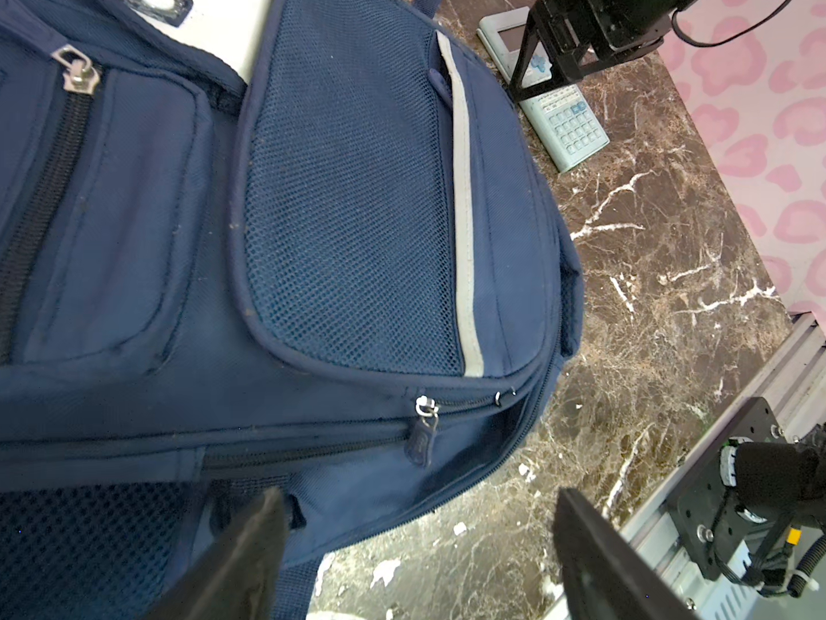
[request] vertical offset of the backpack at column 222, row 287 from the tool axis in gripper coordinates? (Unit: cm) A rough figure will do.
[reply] It's 3cm up.
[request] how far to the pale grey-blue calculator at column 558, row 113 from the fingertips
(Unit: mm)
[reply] 405mm in a straight line.
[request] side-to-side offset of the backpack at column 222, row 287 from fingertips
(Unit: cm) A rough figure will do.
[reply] Looks like 7cm left.
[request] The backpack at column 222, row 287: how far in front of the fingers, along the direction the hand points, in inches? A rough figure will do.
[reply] About 2in.
